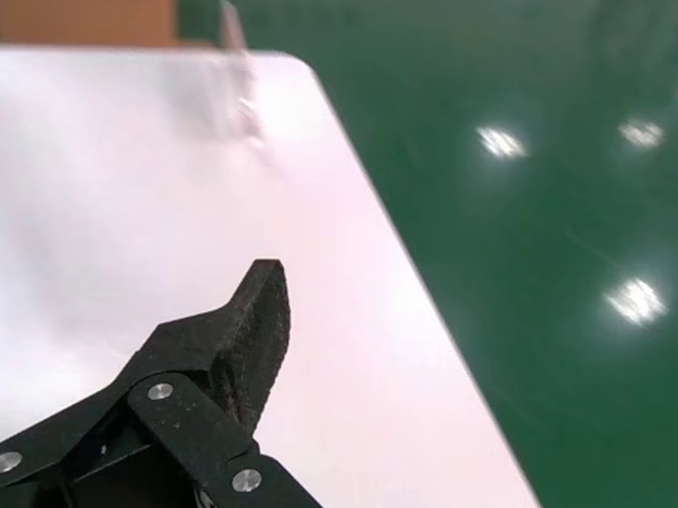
> How far off is the surface at (x=197, y=281) from the surface at (x=90, y=283)?
A) 4 inches B) 2 inches
A
> Looking at this photo, would you say the surface at (x=320, y=196) is nearer to the camera than the surface at (x=430, y=456)?
A) No B) Yes
A
> Estimate the distance that separates the surface at (x=200, y=212) and the surface at (x=320, y=196).
A) 5 inches B) 3 inches
A
> depth check: the surface at (x=375, y=462) beyond the surface at (x=200, y=212)?
A) Yes B) No
B
> If I'm looking through this camera, how far away is the surface at (x=20, y=77)?
A) 141 inches B) 33 inches C) 68 inches D) 16 inches
B
> How far into the scene is the surface at (x=197, y=281), counting from the camera?
A) 25 inches B) 47 inches C) 14 inches D) 7 inches
A
> is the camera less than 60 inches away from the surface at (x=90, y=283)
A) Yes B) No
A
> how far away is the surface at (x=20, y=77) from the surface at (x=430, y=456)
A) 194 inches B) 99 inches C) 51 inches D) 26 inches
D
